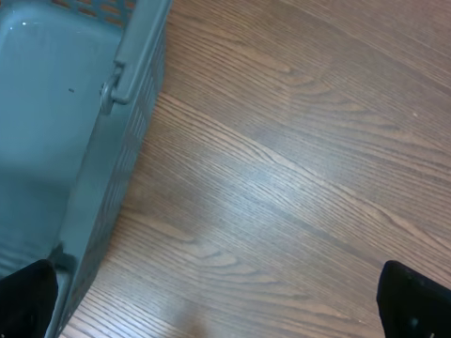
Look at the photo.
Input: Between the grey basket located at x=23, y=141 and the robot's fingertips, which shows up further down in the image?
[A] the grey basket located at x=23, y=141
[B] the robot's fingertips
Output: B
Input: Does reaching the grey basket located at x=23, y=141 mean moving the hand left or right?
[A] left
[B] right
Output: A
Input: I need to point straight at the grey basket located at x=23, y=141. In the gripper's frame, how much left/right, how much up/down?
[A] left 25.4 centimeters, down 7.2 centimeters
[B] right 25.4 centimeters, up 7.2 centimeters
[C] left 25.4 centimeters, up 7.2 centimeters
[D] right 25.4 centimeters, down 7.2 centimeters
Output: A
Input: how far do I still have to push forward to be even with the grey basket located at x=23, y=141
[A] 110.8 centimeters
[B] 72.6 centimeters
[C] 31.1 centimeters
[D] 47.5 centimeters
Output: C
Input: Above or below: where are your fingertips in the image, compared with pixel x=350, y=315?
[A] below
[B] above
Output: B
